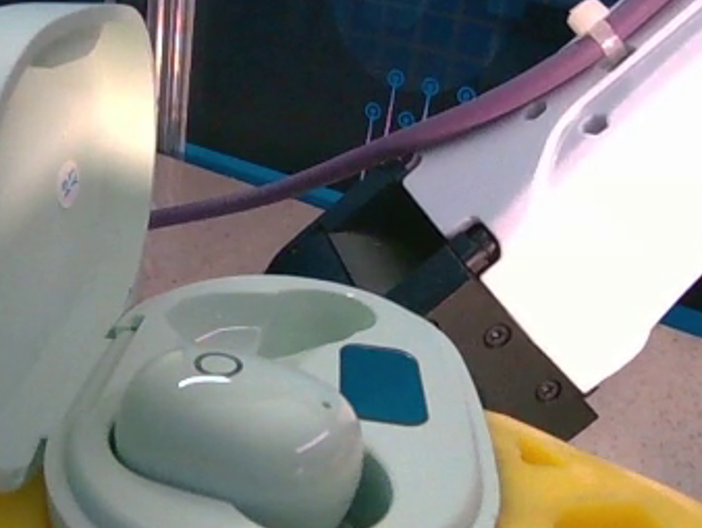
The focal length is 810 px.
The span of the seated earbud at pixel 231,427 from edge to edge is 11mm.
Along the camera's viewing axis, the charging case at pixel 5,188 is 69mm out.
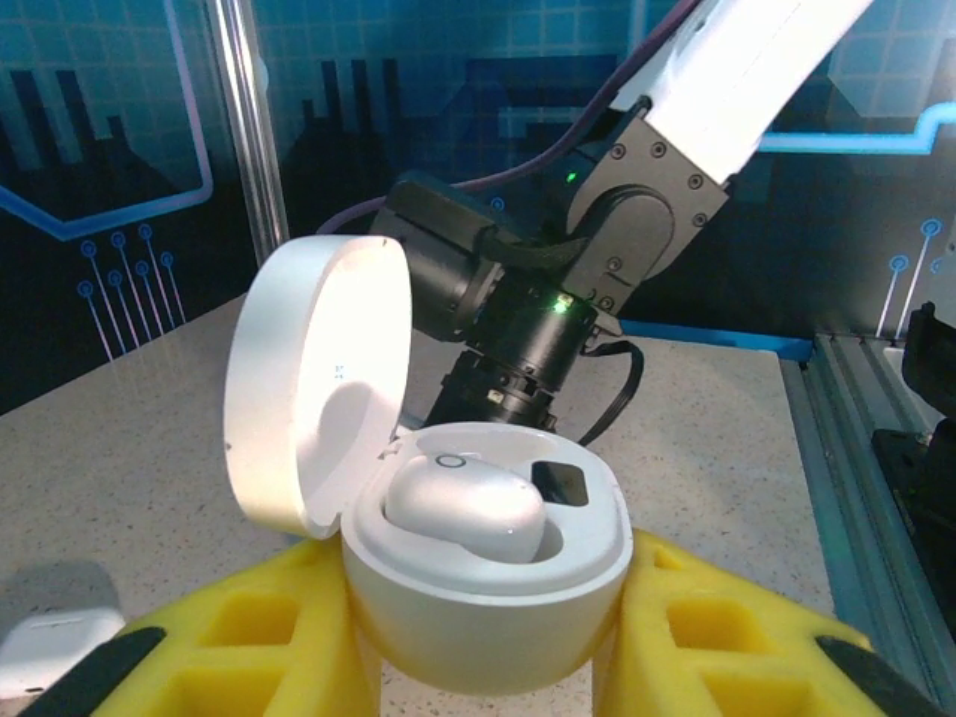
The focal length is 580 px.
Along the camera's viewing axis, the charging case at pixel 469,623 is 62mm out.
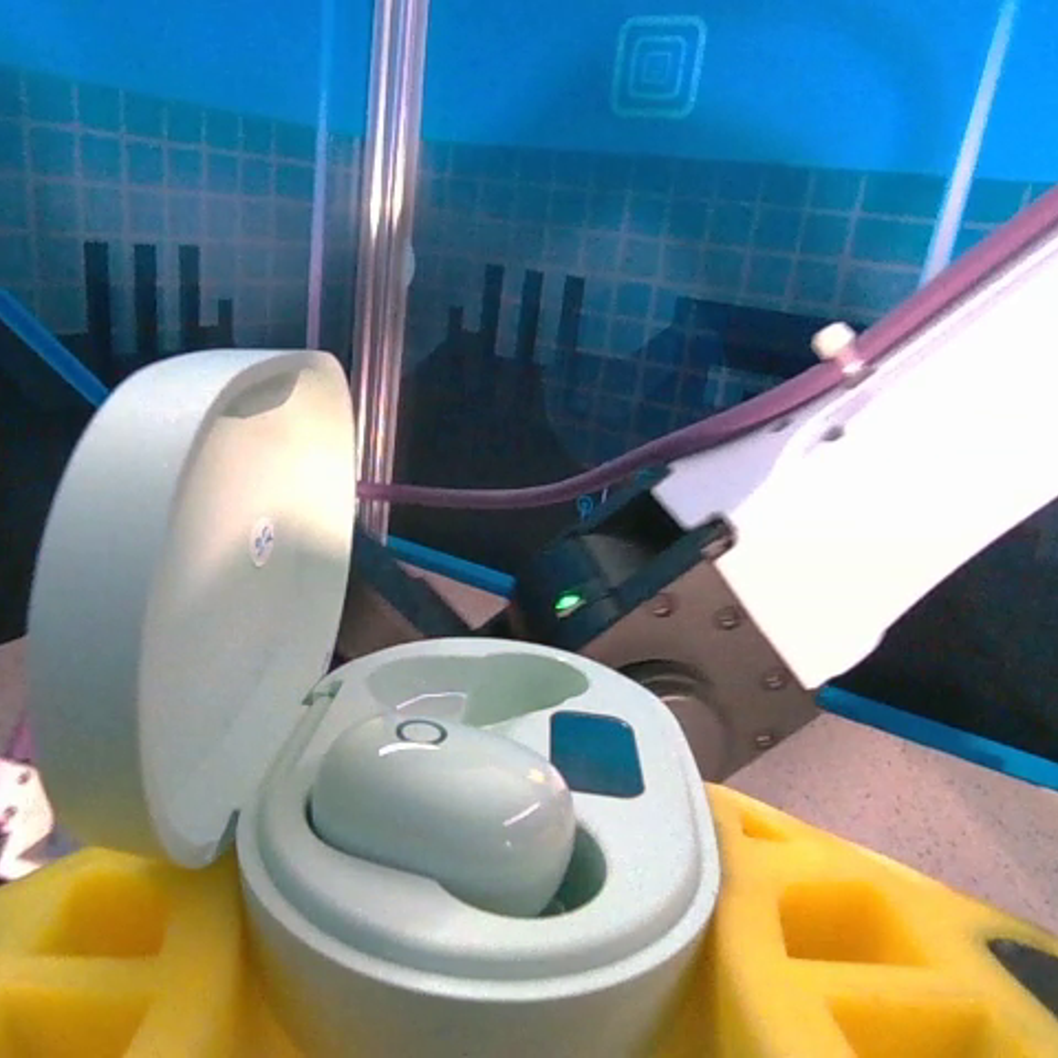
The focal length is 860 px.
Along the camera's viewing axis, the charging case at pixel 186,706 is 68mm out.
